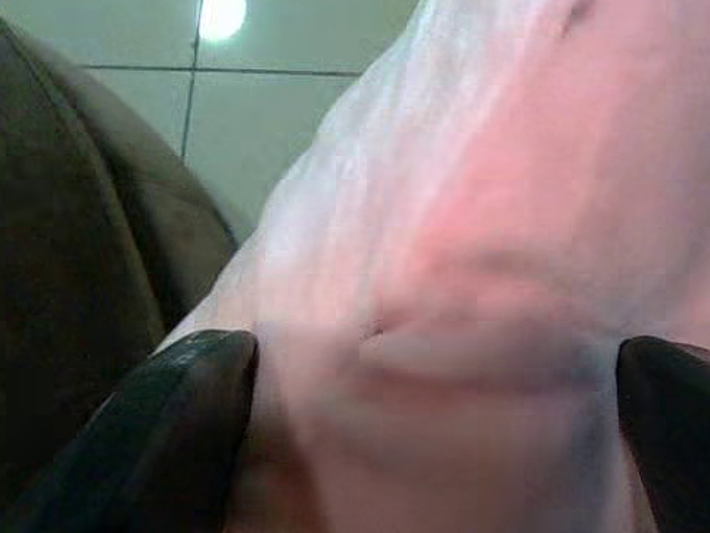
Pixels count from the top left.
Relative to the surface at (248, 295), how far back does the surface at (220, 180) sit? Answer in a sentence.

Along the optical axis, the surface at (220, 180) is offset behind the surface at (248, 295) by 36.1 cm.

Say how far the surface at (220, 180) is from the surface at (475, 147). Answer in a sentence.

A straight line from the surface at (220, 180) to the surface at (475, 147) would be 41.2 cm long.

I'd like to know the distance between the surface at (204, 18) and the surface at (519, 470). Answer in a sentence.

The segment joining the surface at (204, 18) and the surface at (519, 470) has a length of 50.0 cm.

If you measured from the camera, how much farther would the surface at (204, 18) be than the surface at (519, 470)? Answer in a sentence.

The distance from the camera to the surface at (204, 18) exceeds that to the surface at (519, 470) by 41.9 cm.

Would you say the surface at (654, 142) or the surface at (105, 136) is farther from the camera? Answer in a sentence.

For the surface at (654, 142) versus the surface at (105, 136), the deeper object is the surface at (105, 136).

